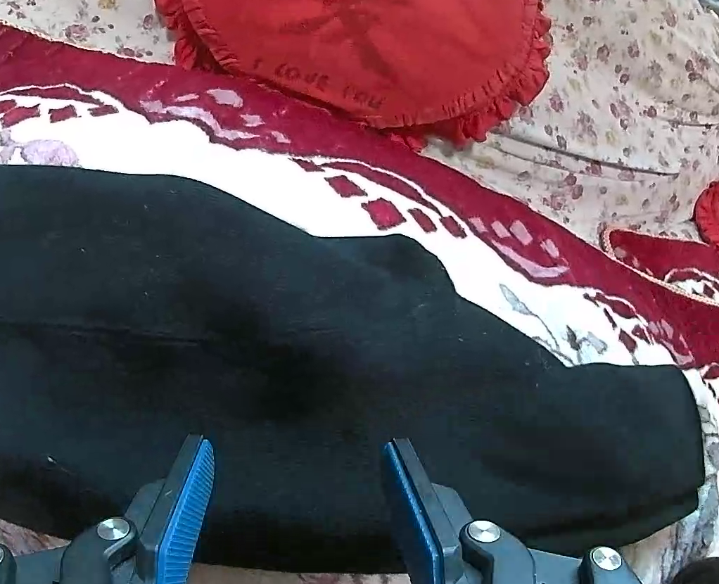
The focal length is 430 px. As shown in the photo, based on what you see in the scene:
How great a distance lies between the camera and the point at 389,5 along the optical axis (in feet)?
1.136

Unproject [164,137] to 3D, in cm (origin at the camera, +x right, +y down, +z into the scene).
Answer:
(-11.4, -9.8, 23.3)

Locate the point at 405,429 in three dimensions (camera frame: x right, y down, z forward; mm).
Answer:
(19, 53, 164)

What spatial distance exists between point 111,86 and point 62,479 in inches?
11.29

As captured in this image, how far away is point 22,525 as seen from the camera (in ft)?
0.313

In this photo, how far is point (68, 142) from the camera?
0.207 meters

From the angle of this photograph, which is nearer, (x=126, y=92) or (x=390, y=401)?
(x=390, y=401)

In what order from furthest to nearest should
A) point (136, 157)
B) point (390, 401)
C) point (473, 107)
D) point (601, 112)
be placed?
1. point (601, 112)
2. point (473, 107)
3. point (136, 157)
4. point (390, 401)

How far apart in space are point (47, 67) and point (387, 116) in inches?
13.17

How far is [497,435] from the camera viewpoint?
0.599 ft

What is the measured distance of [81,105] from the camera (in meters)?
0.235

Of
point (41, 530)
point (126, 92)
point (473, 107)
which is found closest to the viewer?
point (41, 530)

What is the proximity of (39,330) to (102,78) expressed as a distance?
0.256 meters

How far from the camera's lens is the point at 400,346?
0.173 meters

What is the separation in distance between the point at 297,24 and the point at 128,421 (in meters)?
0.376

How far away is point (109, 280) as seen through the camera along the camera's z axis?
0.135m

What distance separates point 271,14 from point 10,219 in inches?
12.55

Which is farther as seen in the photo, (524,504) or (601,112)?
(601,112)

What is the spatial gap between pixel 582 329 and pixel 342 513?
0.257m

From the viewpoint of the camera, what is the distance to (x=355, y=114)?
430 mm

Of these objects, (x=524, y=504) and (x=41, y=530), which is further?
(x=524, y=504)

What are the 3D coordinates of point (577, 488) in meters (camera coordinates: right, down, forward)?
(0.118, 0.096, 0.189)

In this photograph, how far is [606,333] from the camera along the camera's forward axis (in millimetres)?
332
